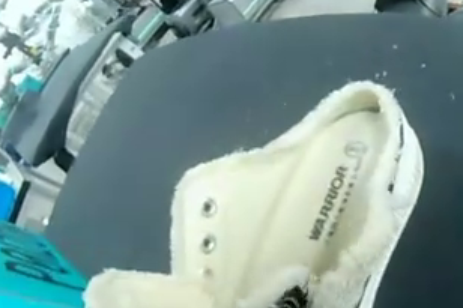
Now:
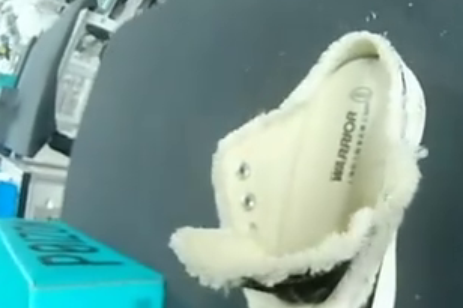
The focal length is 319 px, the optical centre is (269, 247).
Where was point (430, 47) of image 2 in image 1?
[438, 109]
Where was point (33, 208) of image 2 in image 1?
[26, 217]
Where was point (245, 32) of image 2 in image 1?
[254, 78]
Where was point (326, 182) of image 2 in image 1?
[302, 239]
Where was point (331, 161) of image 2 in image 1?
[311, 218]
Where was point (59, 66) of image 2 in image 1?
[81, 83]
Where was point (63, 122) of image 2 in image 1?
[72, 141]
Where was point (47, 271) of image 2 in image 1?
[6, 276]
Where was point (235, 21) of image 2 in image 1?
[247, 66]
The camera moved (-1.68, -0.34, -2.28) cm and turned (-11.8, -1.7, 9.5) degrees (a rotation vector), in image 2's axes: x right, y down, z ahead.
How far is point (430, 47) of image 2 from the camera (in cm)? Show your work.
In image 1: (438, 109)
Lens distortion: too large to triangulate
Depth ≈ 18.9 cm
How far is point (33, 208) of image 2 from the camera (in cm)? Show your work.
In image 1: (26, 217)
Lens distortion: too large to triangulate
Depth ≈ 100.1 cm
